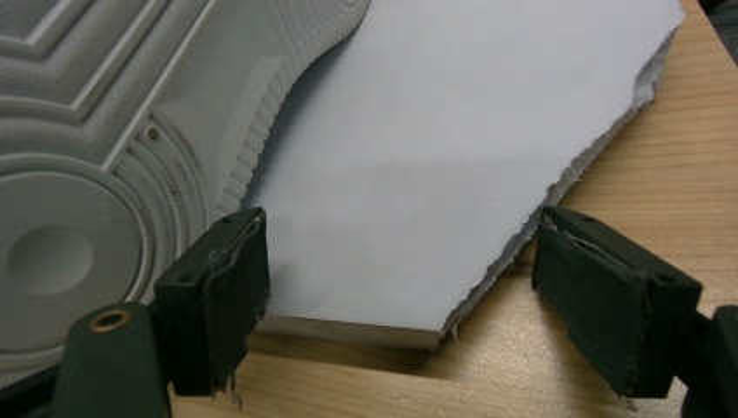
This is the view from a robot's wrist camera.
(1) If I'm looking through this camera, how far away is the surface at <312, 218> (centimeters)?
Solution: Close to 12.8 cm.
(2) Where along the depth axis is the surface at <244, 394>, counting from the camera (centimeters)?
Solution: Approximately 11.8 cm.
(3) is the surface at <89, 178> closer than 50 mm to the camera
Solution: No
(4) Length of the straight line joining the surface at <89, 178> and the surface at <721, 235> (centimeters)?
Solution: Approximately 16.1 cm.
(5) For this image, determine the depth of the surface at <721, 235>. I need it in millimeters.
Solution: 100 mm, roughly.
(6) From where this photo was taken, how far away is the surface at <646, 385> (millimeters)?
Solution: Roughly 63 mm.
